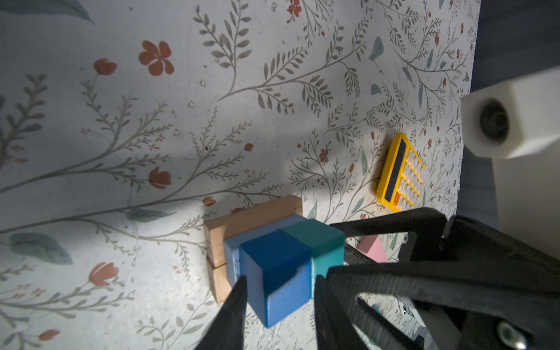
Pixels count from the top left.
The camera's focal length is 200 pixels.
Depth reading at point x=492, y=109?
roughly 97 mm
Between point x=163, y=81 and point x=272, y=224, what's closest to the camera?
point x=163, y=81
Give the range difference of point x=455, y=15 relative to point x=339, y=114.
roughly 137 mm
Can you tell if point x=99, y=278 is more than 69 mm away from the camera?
yep
